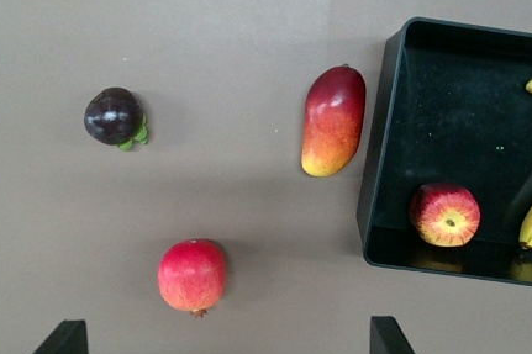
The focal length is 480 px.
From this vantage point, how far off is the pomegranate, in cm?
51.1
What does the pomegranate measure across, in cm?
7.5
